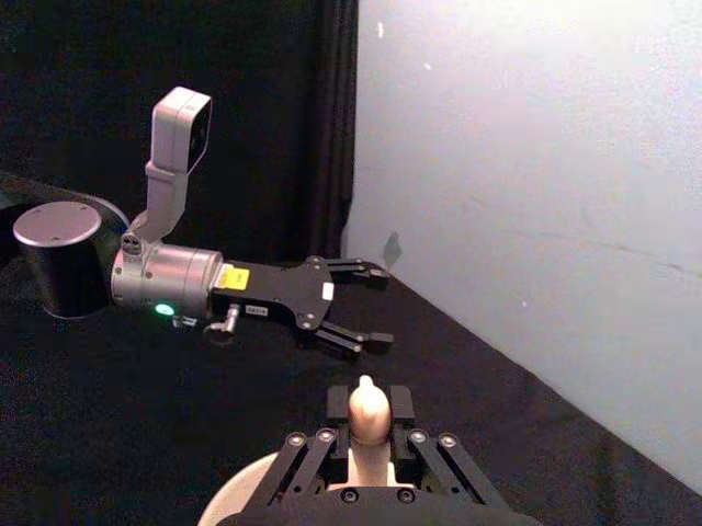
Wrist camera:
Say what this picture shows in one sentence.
A gripper in the foreground holds a pale, rounded object while a robot arm with its own gripper rests over a black surface beside a light-coloured wall.
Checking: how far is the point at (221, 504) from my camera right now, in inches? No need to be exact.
The depth is 9 in.
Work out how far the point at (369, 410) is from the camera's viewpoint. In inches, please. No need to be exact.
6 in, roughly.
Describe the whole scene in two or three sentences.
A silver and black robot arm with a two-fingered gripper and a white device mounted on it extends from the left over a black surface. At the bottom, another black gripper holds a pale, rounded object with a small tip, with part of a whitish curved item visible below it. Black fabric hangs in the background and a pale wall with a few marks stands on the right.
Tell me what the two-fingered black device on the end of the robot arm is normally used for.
Grasping and holding objects
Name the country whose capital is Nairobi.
Kenya
